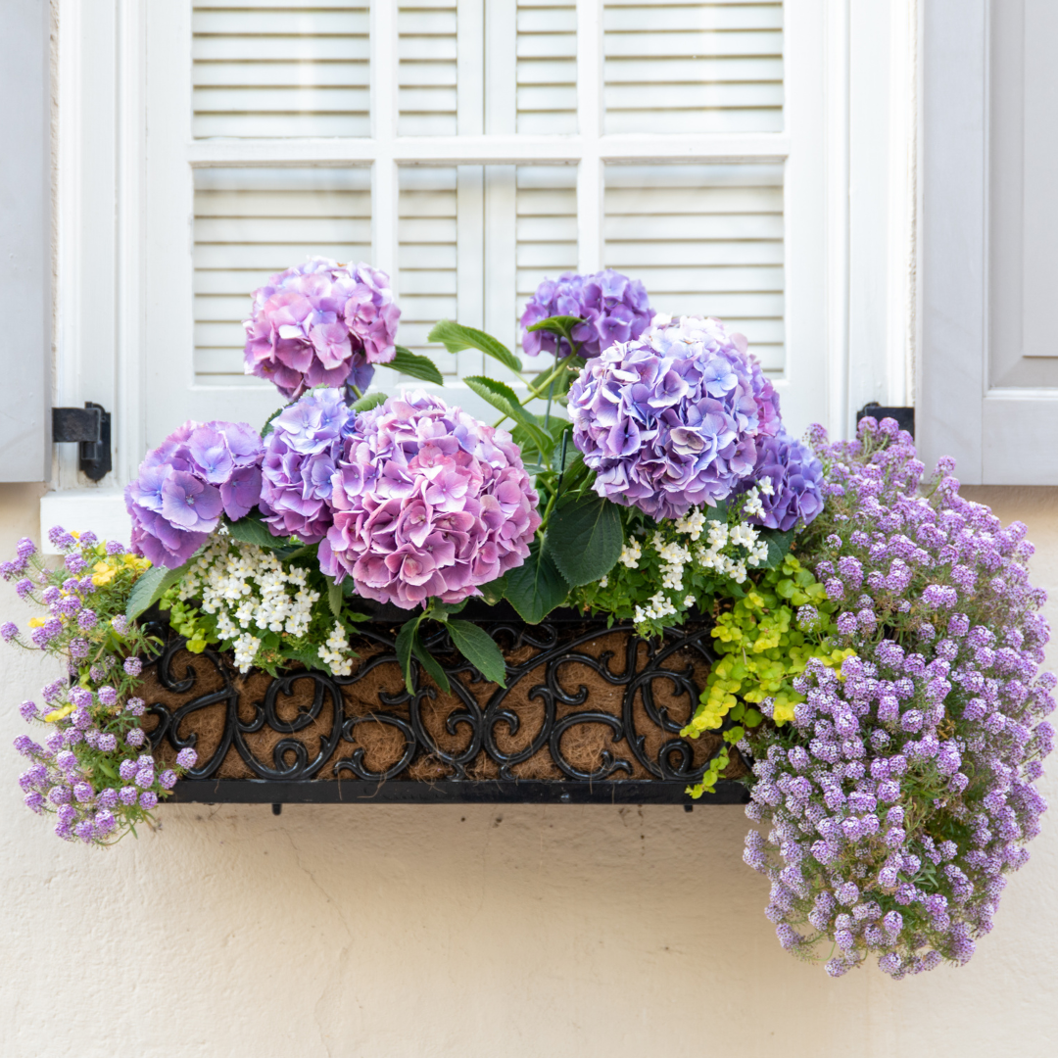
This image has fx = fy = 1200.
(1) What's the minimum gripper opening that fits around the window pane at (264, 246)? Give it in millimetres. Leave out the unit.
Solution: 228
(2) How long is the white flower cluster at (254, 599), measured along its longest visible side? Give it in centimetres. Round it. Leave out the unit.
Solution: 17
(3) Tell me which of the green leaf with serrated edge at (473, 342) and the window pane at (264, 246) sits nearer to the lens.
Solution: green leaf with serrated edge
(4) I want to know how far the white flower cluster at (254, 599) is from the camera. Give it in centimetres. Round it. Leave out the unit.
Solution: 113
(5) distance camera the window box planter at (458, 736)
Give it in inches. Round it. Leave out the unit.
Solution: 47
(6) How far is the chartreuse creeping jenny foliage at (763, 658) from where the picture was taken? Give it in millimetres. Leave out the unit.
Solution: 1161
